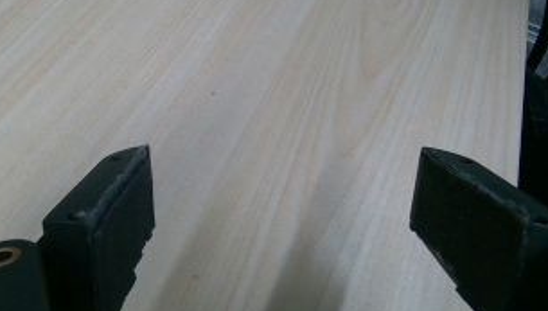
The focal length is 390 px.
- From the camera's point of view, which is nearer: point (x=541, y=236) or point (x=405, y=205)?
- point (x=541, y=236)
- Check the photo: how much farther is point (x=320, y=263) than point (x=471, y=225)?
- 2.0 inches
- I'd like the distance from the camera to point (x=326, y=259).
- 5.2 inches
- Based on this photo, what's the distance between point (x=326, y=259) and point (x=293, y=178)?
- 1.2 inches
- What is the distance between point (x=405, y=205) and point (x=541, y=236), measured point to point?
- 3.1 inches
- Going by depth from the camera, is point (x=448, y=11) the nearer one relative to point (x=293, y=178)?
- no
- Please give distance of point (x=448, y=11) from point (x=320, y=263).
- 6.0 inches
